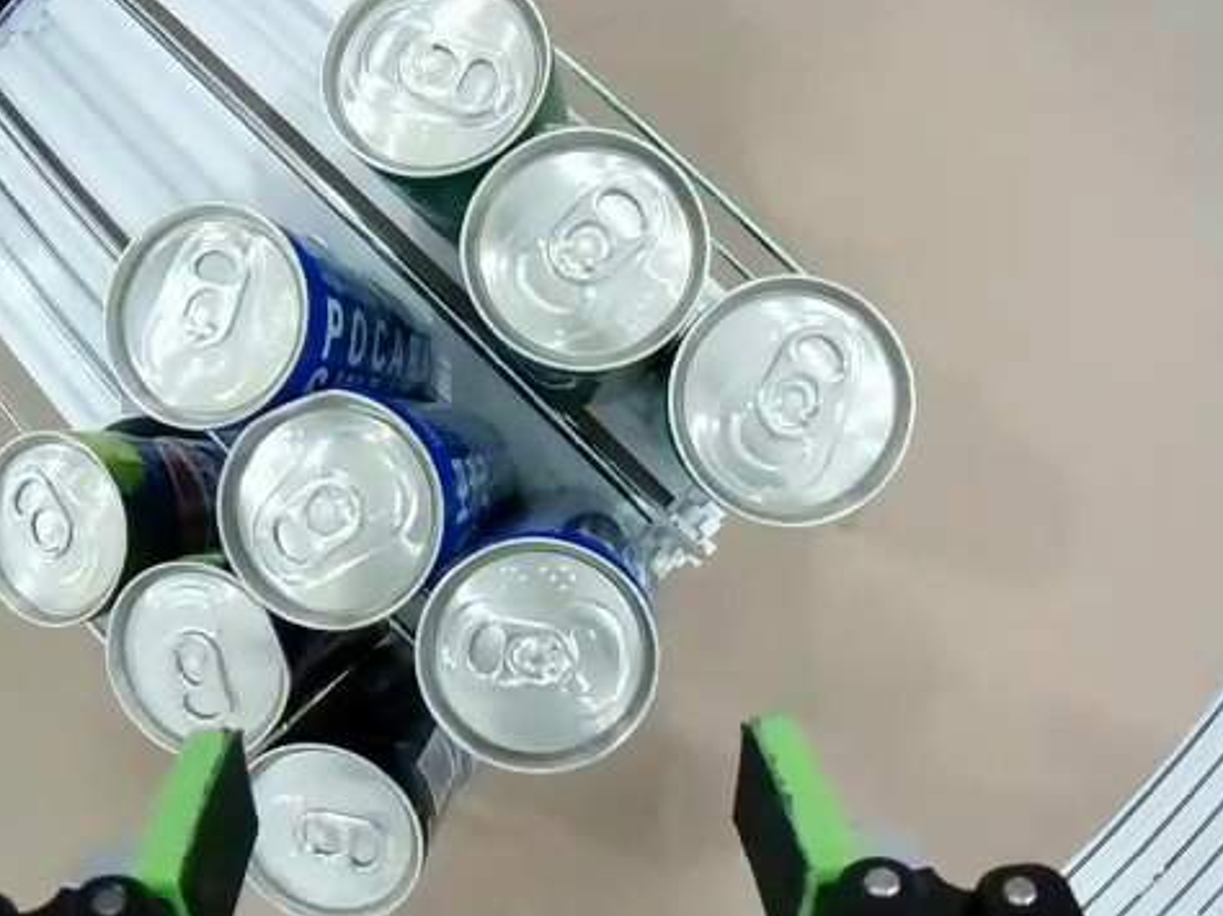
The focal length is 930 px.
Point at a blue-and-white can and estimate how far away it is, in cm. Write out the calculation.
Location: (230, 321)
Opposite edges: (249, 211), (279, 404)
Size in the image = √((279 − 249)² + (404 − 211)²) = 195 px
Physical size ≈ 4.4 cm
Distance = focal length × physical size ÷ size in the image = 930 × 4.4 ÷ 195 = 21.0 cm
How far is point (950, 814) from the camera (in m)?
0.318
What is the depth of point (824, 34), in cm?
31.4
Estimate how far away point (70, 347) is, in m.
0.351
